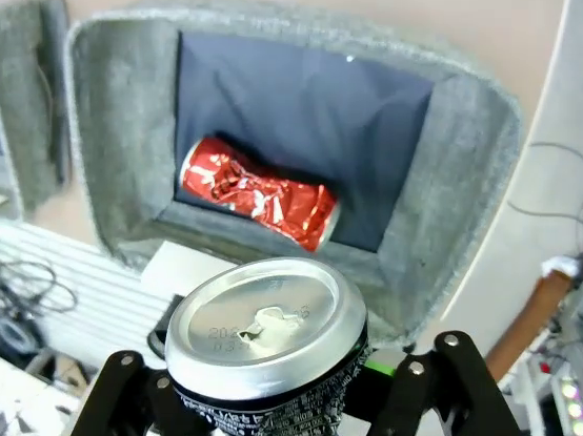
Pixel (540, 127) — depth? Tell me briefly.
Somewhere near 101 cm.
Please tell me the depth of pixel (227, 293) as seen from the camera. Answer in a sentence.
It's 12 cm away.
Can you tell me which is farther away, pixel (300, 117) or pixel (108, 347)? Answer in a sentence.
It's pixel (108, 347).
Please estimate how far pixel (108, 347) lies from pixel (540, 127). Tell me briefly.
Estimated: 135 cm.
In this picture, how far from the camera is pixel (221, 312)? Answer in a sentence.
It's roughly 11 cm from the lens.
